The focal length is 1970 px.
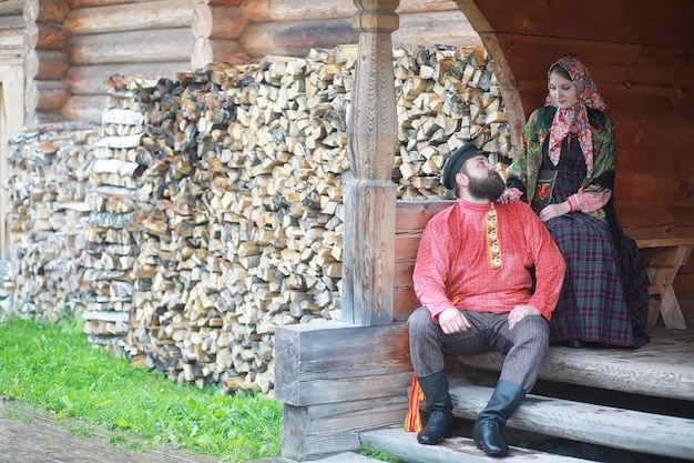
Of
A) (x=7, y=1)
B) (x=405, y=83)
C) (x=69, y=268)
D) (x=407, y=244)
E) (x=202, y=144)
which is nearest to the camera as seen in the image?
(x=407, y=244)

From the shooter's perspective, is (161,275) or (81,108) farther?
(81,108)

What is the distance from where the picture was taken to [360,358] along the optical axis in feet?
27.9

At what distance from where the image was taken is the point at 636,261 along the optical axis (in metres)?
9.14

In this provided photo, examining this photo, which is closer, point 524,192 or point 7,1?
point 524,192

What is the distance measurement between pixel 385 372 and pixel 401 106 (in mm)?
2317

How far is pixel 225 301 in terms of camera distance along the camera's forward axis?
1260cm

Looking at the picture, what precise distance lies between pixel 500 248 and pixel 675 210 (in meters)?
2.47

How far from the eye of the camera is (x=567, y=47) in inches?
381

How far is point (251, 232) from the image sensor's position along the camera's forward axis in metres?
12.1

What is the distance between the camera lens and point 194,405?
33.7ft

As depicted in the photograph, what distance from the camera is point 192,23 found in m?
14.5

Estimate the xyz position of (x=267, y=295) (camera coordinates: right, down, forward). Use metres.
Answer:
(-0.48, 0.39, 12.06)

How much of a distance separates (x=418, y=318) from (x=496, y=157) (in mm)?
1943

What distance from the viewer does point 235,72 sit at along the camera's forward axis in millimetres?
12587

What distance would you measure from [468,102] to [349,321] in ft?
6.13

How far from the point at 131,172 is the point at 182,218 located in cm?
104

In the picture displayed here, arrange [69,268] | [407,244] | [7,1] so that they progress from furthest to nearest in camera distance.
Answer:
[7,1]
[69,268]
[407,244]

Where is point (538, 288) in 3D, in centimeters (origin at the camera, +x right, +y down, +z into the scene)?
(81, 24, 832)

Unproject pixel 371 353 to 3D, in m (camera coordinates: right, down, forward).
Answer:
(0.11, 0.53, 8.56)

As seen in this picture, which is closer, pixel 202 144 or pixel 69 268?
pixel 202 144

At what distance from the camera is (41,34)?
18128mm

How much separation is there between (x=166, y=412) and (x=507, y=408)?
2.80 m
